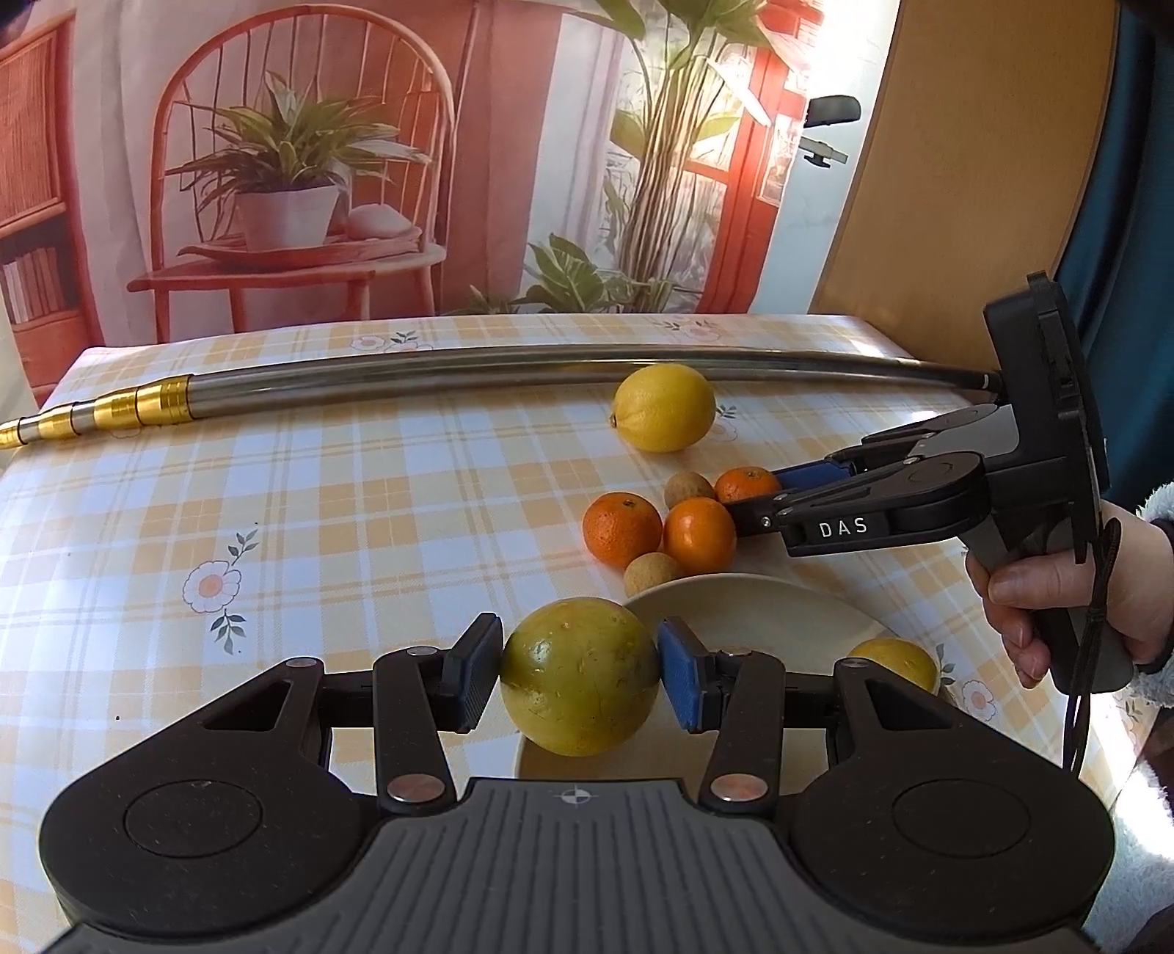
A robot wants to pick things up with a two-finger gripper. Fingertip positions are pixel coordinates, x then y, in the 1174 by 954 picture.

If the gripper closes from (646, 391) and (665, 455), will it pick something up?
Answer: Yes

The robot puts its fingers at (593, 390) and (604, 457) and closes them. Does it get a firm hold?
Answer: No

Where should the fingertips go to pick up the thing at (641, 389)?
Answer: [[586, 409], [723, 421]]

